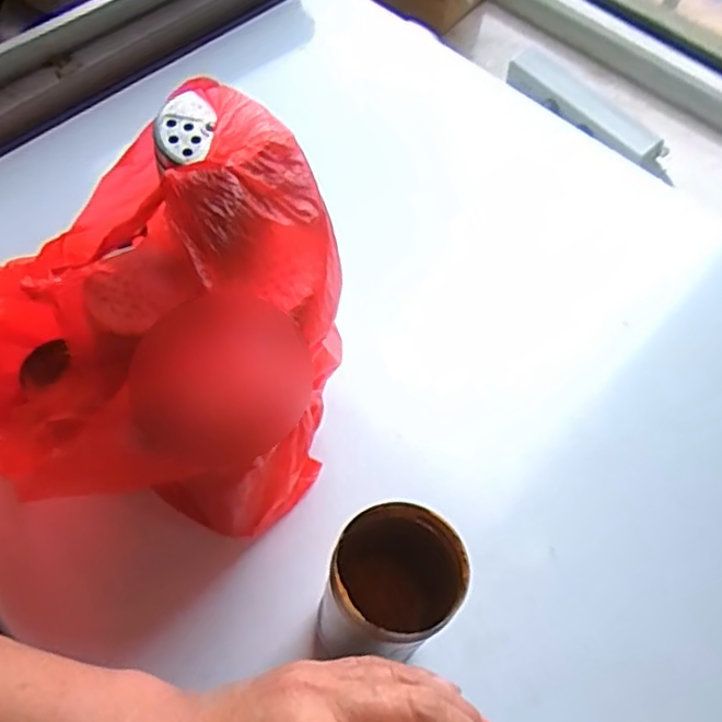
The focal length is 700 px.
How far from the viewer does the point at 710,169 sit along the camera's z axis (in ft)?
2.887

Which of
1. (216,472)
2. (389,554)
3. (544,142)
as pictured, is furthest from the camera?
(544,142)

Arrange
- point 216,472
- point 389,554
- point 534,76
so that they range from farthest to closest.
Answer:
point 534,76, point 389,554, point 216,472

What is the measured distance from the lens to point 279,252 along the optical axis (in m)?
0.354

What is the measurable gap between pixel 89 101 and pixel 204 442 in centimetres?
45.2

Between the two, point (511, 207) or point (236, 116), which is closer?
point (236, 116)

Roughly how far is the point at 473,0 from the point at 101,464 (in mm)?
787

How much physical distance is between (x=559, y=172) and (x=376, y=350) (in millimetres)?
259

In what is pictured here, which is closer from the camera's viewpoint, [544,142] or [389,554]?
[389,554]

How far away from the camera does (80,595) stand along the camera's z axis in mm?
448

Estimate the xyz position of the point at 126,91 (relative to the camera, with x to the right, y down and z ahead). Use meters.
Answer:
(-0.228, -0.253, 0.675)

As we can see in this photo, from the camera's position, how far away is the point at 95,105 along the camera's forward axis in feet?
2.174

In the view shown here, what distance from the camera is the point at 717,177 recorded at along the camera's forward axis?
0.882 m

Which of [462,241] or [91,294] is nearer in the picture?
[91,294]

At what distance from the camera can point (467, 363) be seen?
731 mm

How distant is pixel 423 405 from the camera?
0.744 metres

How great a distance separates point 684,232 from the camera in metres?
0.669

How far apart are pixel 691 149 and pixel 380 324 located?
1.339ft

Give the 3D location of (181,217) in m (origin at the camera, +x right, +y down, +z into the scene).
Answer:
(-0.089, -0.068, 0.341)

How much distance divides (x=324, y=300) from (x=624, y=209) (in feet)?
1.333

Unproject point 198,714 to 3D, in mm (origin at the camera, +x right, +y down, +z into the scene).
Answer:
(-65, 141, 260)

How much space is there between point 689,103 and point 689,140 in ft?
0.130

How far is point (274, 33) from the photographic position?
2.577 ft
